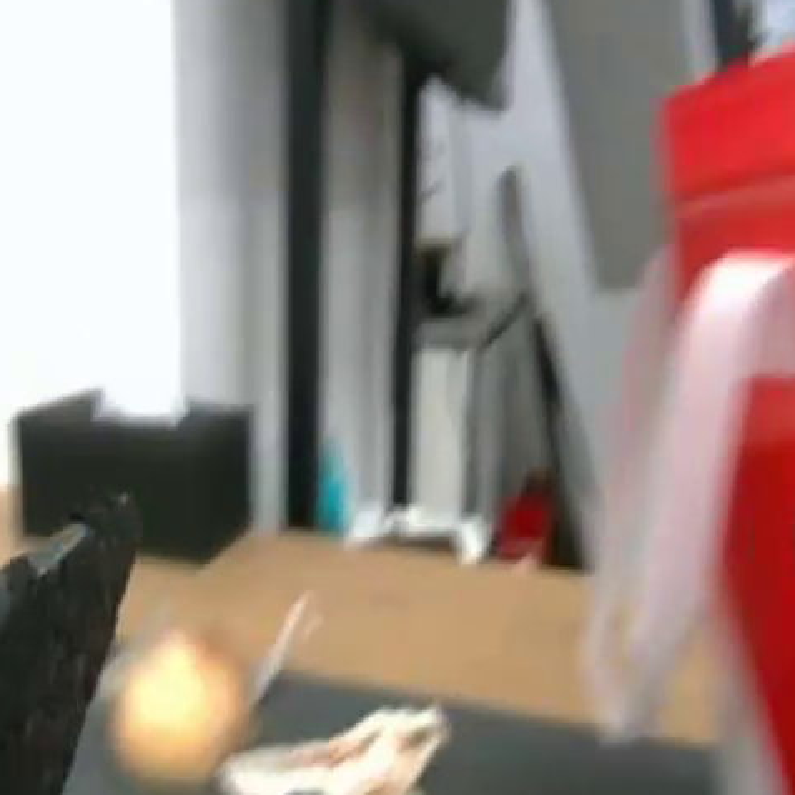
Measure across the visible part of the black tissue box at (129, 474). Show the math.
Real size ~ 22.4 cm
Edge pixels: (17, 460), (250, 489)
Size in the image = sqrt((250 - 17)**2 + (489 - 460)**2) = 235 px
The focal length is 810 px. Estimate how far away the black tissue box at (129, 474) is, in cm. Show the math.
Distance = focal length * real size / size in the image = 810 * 22.4 / 235 = 77.2 cm
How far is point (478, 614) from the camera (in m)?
0.699
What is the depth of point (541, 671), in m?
0.613
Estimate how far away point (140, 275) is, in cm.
86.3
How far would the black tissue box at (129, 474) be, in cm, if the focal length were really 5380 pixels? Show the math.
Distance = focal length * real size / size in the image = 5380 * 22.4 / 235 = 512.8 cm
